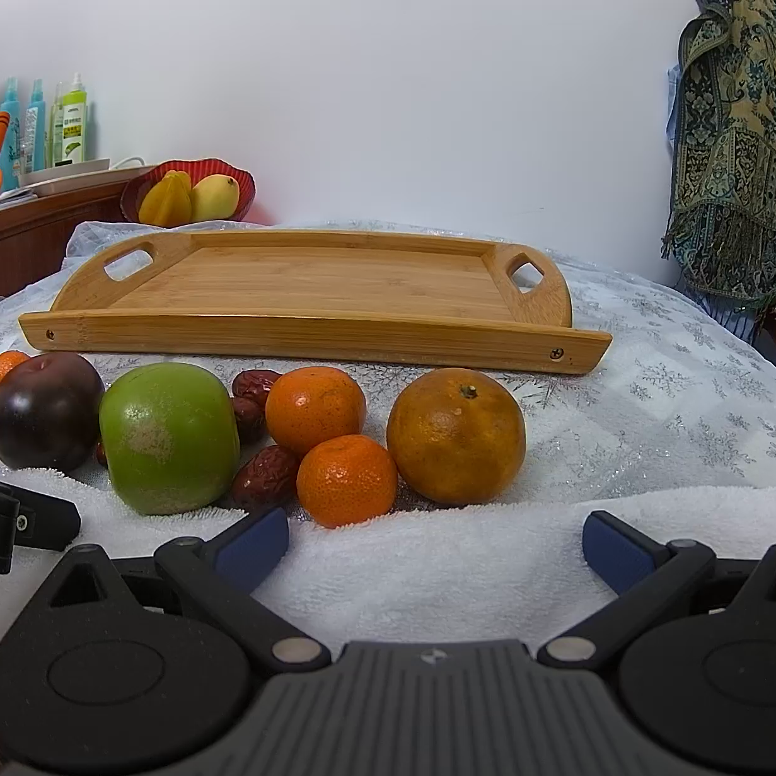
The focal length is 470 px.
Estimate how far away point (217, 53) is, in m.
0.594
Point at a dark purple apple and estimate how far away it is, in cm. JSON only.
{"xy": [43, 408], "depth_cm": 14.2}
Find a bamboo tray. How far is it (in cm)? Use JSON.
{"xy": [271, 294], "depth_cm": 31.4}
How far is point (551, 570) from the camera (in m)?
0.135
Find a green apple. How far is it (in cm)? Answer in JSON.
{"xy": [166, 419], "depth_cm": 13.4}
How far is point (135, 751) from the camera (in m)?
0.032
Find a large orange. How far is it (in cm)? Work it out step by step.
Position in the image: (457, 428)
Edges: (387, 436), (525, 436)
Span in pixels = 525 - 387 = 138 px
Actual span: about 4.9 cm
Distance = focal length * actual span / span in pixels = 470 * 4.9 / 138 = 16.7 cm
